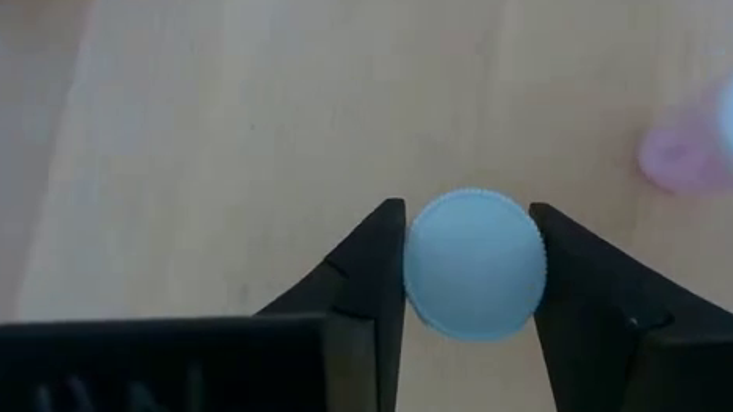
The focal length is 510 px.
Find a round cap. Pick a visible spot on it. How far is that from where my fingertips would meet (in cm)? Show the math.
Where the fingertips would meet: pixel (476, 229), depth ≈ 11.0 cm
Round cap: pixel (475, 254), depth ≈ 9.0 cm
Forward = object depth - fingertip depth = 9.0 - 11.0 = -2.0 cm
Right of the fingertips ≈ -0.2 cm
Down from the fingertips ≈ 0.1 cm
Straight-line distance = √(forward² + right² + down²) = √((-2.0)² + (-0.2)² + 0.1²) = 2.0 cm
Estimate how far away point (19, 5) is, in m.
0.17
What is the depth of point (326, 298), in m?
0.07
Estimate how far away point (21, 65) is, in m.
0.17
